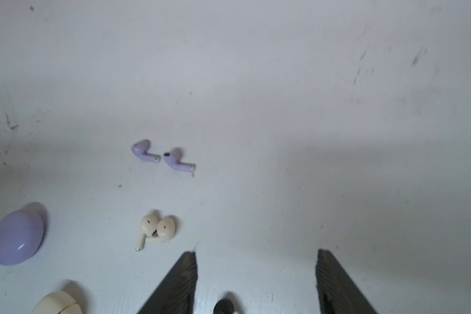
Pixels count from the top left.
Which way should the round lavender case seen at column 18, row 232 be pushed to move it toward the middle of the photo, left or right?
right
If this photo were rotated 180 degrees, would the round lavender case seen at column 18, row 232 end up right of centre?
yes
